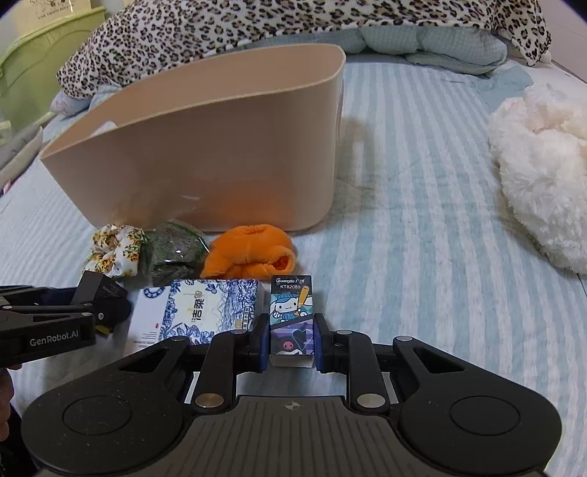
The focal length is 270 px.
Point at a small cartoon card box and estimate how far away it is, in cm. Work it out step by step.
Pixel: (290, 308)
Edge pixels: (291, 275), (292, 366)
Span in the image = √((292 − 291)² + (366 − 275)²) = 91 px
True span ≈ 4.7 cm
Distance from the camera = focal length × true span / span in the image = 270 × 4.7 / 91 = 13.9 cm
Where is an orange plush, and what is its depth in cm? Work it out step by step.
Pixel: (259, 252)
Edge pixels: (210, 251), (293, 252)
Span in the image = √((293 − 210)² + (252 − 251)²) = 83 px
True span ≈ 5.8 cm
Distance from the camera = focal length × true span / span in the image = 270 × 5.8 / 83 = 18.9 cm
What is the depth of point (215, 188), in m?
0.175
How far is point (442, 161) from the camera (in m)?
0.249
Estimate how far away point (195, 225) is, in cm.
21.0
